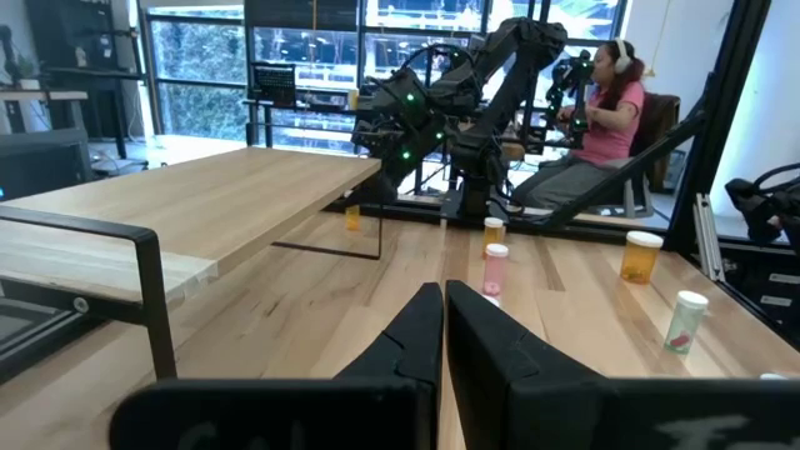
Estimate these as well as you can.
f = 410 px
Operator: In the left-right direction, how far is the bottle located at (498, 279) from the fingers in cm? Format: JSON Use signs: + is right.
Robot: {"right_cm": 10.8}
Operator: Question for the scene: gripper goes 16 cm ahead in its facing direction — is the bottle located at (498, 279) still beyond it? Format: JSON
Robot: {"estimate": true}
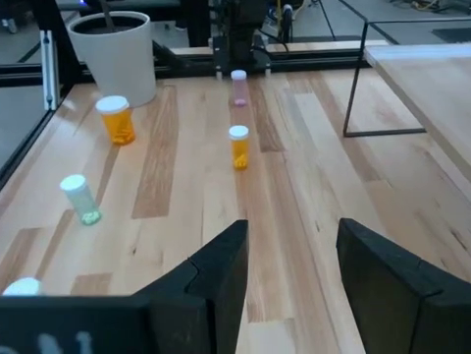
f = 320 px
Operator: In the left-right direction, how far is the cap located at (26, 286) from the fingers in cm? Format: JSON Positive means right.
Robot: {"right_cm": -20.6}
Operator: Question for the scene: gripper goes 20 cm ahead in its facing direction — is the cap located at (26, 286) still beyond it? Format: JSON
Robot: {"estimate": false}
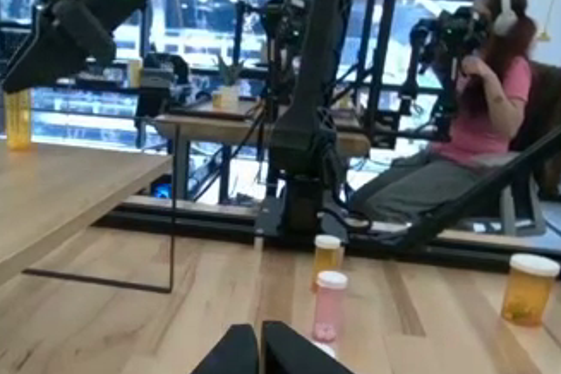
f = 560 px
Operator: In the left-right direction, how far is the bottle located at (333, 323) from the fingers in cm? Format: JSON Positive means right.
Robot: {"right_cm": 10.8}
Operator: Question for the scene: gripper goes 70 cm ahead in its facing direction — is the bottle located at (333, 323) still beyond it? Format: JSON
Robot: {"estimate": false}
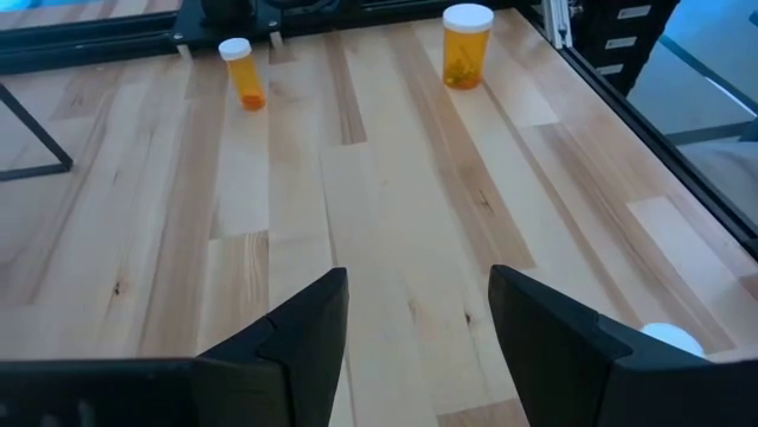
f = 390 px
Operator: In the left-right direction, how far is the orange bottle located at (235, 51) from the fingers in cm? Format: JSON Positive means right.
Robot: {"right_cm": -14.0}
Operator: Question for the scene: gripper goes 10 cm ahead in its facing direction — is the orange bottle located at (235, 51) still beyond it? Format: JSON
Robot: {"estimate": true}
